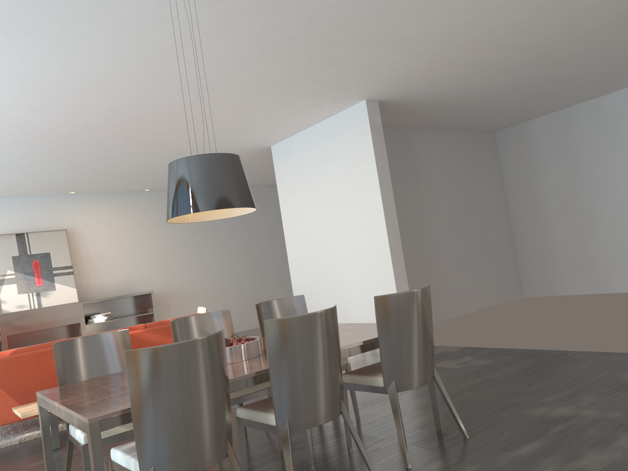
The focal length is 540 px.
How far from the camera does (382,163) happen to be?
688 centimetres

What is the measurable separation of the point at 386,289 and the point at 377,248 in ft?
1.74

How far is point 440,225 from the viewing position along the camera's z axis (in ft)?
29.4

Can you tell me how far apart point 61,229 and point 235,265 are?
362 centimetres

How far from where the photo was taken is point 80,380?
11.4 ft

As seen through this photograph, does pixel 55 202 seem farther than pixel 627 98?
Yes

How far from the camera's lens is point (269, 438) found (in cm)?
397

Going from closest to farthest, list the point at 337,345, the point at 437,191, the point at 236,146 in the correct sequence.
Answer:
the point at 337,345
the point at 236,146
the point at 437,191

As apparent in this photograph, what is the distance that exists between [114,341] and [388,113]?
17.4ft

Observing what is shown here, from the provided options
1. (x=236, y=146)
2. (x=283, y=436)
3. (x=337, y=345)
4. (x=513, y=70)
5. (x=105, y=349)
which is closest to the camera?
(x=283, y=436)

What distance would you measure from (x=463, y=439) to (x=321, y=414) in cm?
109

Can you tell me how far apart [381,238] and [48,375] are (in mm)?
3969

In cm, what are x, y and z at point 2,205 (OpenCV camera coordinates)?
(-537, -43, 937)

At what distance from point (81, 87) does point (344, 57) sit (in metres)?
2.50

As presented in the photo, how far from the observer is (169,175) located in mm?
3301

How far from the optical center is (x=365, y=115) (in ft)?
22.5

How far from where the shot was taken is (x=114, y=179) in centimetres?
936

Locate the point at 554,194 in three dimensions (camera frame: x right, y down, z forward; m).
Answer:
(4.17, -0.63, 9.45)

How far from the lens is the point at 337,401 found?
9.51 feet

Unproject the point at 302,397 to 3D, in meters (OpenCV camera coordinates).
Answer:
(-0.06, 0.84, 2.74)

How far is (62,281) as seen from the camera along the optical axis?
949 centimetres

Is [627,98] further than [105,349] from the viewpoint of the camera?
Yes

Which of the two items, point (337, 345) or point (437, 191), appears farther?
point (437, 191)
